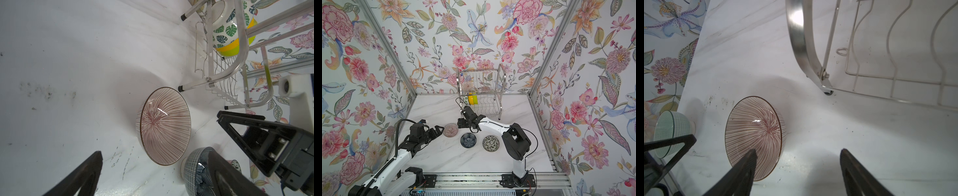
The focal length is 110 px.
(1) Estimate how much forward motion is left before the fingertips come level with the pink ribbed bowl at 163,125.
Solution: 0.115 meters
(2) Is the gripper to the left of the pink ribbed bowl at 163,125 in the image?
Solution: Yes
